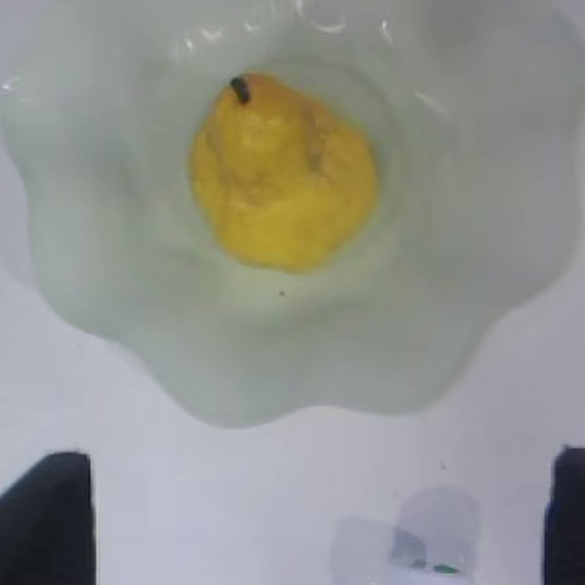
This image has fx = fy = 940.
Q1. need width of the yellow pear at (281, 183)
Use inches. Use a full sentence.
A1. The yellow pear at (281, 183) is roughly 2.8 in across.

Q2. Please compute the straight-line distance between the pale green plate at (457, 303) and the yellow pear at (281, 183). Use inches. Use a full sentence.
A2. The pale green plate at (457, 303) and the yellow pear at (281, 183) sit about 3.2 in from each other.

